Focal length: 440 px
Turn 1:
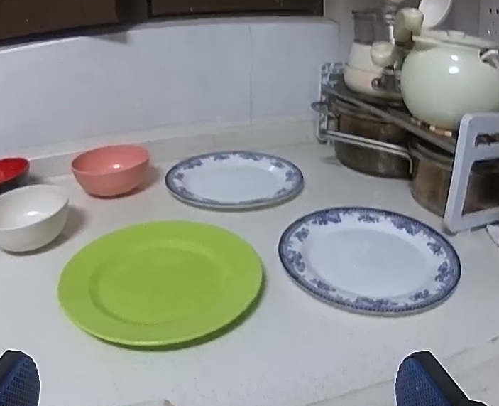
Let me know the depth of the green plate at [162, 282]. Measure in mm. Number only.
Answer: 465
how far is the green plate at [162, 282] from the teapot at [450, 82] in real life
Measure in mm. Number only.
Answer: 430
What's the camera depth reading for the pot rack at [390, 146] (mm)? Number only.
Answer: 677
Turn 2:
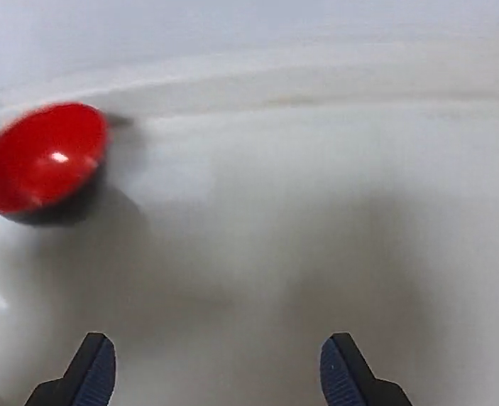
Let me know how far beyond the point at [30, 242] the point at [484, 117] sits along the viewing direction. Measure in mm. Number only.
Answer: 63
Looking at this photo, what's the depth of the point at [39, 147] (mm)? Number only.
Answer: 362
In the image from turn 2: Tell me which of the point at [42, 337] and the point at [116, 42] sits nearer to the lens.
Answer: point at [42, 337]
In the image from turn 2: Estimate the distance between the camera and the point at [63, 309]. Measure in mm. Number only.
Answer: 304
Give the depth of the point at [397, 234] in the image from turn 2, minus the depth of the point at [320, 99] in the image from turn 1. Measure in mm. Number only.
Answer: -493
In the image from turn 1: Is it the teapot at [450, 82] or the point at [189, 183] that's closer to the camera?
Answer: teapot at [450, 82]
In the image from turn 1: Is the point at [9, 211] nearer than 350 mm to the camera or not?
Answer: nope
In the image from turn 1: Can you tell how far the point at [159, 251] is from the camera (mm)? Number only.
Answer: 518
